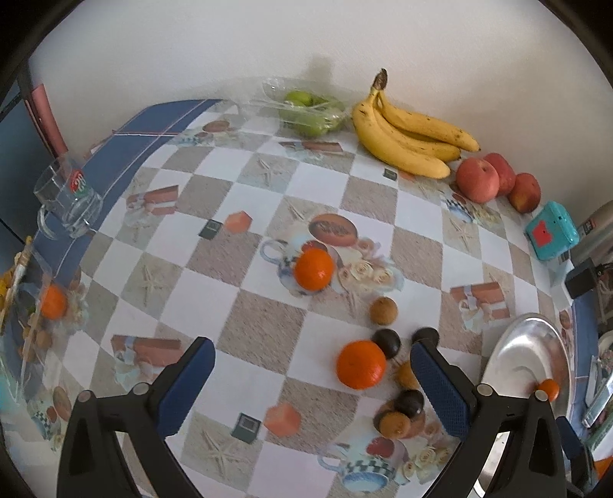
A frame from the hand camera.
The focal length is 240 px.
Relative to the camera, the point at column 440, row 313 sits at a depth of 0.215 m.
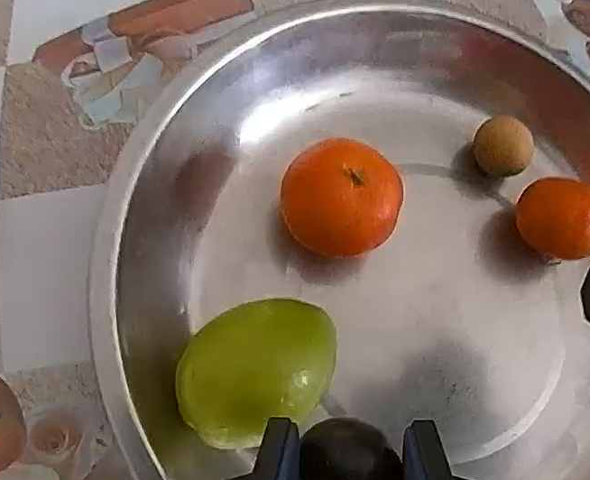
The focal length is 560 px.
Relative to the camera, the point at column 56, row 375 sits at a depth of 0.165 m.
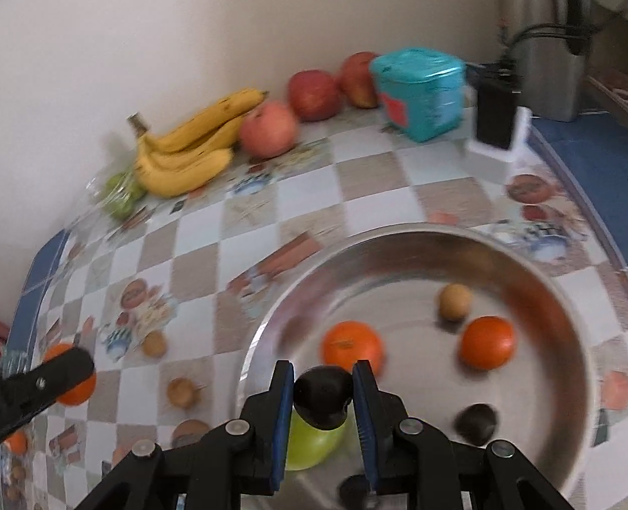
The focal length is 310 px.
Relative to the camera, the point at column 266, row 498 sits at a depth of 0.139 m.
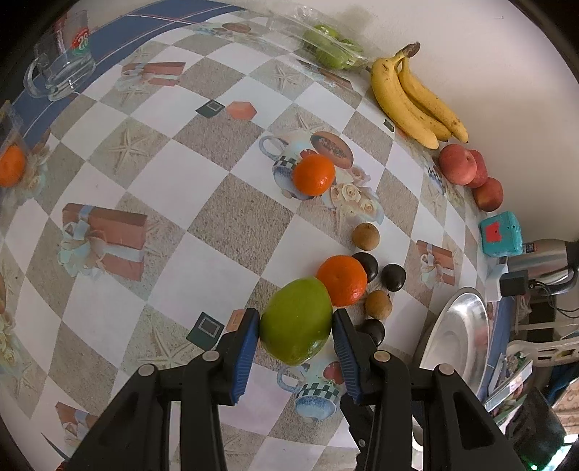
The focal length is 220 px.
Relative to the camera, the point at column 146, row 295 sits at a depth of 0.133 m.
